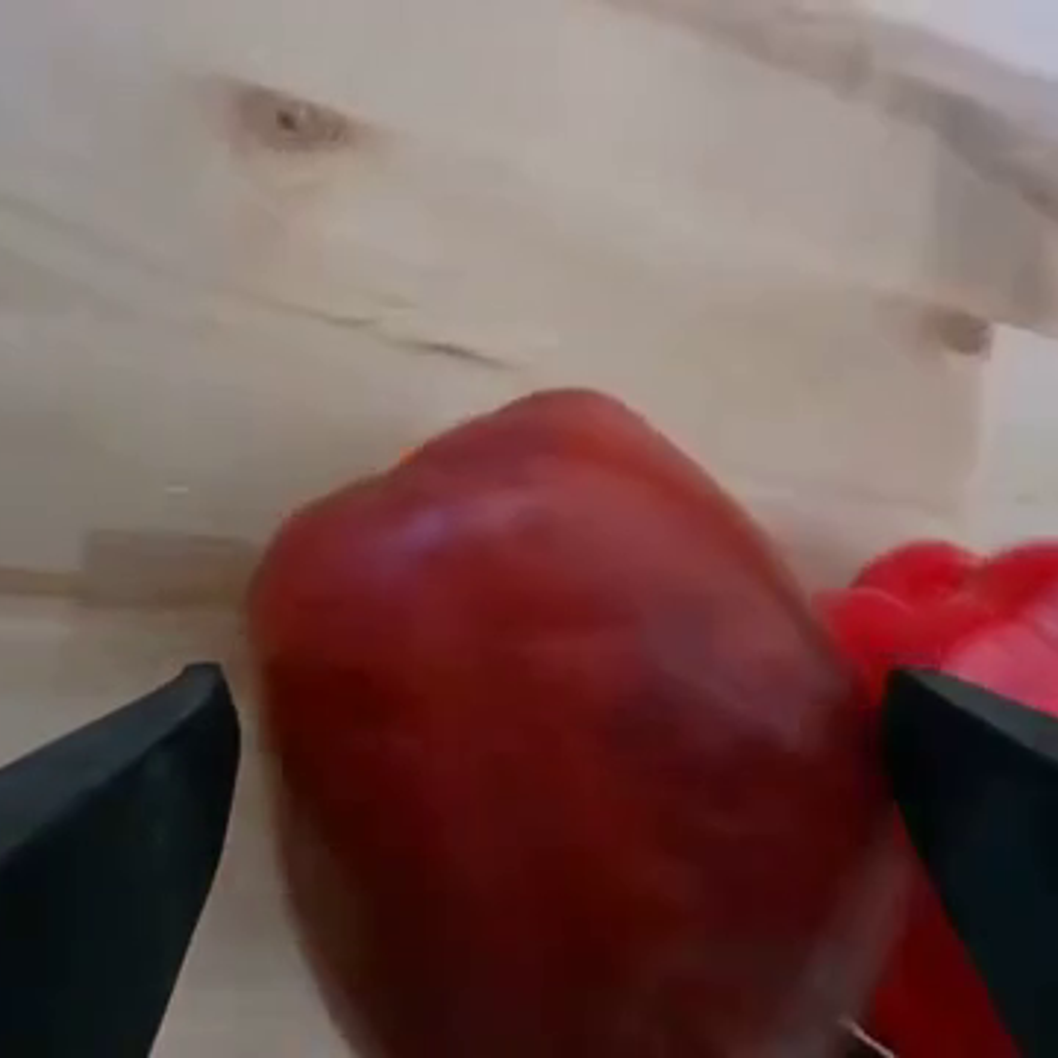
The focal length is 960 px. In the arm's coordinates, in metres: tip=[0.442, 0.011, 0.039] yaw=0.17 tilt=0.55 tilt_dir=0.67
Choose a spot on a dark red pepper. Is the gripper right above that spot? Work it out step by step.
Dark red pepper: at (556, 733)
Spot straight below the gripper: (566, 705)
Offset right in the image ≈ -0.013 m
Offset up in the image ≈ 0.004 m
Image right, in the arm's axes = (cos(yaw), sin(yaw)) = (cos(0.17), sin(0.17)) = (0.986, 0.169)
Image up, in the arm's axes = (-sin(yaw), cos(yaw)) = (-0.169, 0.986)
Move = offset right · image right + offset up · image up = -0.013 · (0.986, 0.169) + 0.004 · (-0.169, 0.986) = (-0.013, 0.002) m
New position = tip + move = (0.442, 0.011) + (-0.013, 0.002) = (0.429, 0.013) m
Length of the move = √((-0.013)² + 0.002²) = 0.013 m
Lined up (within 0.02 m)? 0.013 < 0.02, so yes
